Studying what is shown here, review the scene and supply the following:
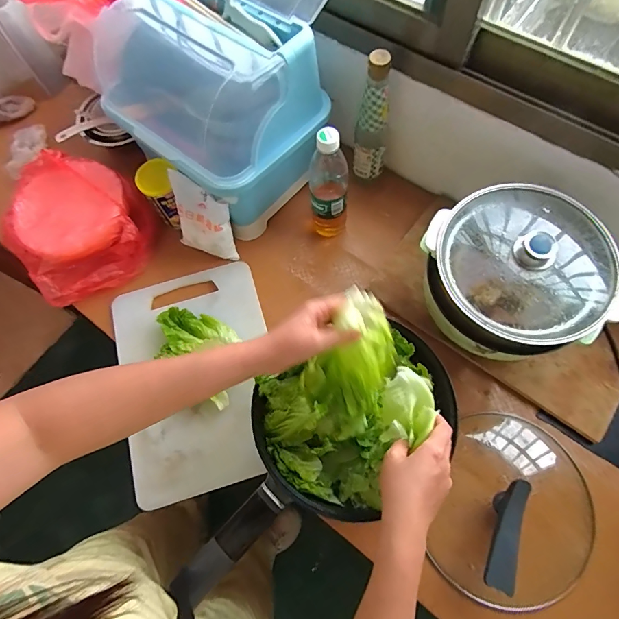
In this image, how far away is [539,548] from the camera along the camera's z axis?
57.2 centimetres

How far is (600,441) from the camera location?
60.4cm

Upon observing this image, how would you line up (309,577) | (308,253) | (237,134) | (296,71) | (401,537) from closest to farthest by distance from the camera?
1. (401,537)
2. (296,71)
3. (237,134)
4. (308,253)
5. (309,577)

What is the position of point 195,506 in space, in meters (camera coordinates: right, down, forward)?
(-0.317, 0.552, 1.094)

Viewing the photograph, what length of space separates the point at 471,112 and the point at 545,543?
671 millimetres

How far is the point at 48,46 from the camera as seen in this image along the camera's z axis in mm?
915

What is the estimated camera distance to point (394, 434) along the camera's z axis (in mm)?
458

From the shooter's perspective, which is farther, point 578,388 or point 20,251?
point 20,251

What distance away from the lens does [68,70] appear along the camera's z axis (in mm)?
841

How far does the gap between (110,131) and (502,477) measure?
98.0cm

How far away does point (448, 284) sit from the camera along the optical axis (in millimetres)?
525

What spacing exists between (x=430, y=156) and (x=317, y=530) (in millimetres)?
1151

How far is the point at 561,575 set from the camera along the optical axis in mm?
551

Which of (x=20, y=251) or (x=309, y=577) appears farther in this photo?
(x=309, y=577)

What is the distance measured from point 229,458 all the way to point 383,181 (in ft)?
1.968

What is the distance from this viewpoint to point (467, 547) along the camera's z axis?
586mm

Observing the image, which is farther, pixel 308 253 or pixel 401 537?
pixel 308 253

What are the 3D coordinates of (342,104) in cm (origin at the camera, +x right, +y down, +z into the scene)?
(6.5, -40.1, 77.2)

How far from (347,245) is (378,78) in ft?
0.920

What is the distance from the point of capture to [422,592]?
576 mm

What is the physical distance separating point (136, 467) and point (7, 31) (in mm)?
993

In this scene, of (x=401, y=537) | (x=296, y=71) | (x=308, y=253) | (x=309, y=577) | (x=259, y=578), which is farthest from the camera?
(x=309, y=577)

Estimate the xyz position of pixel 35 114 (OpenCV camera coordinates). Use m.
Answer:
(-0.643, -0.458, 0.931)
